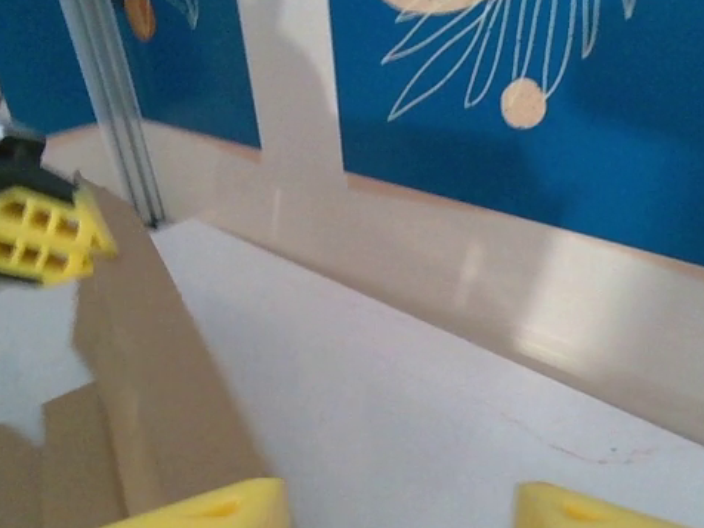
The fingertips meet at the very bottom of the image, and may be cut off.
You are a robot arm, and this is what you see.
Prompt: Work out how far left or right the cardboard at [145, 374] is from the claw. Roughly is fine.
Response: Left 102mm

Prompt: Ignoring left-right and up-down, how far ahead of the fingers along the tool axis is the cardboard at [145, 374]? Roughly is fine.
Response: About 126mm

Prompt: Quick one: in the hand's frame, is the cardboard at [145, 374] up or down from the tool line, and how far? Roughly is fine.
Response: Down 60mm

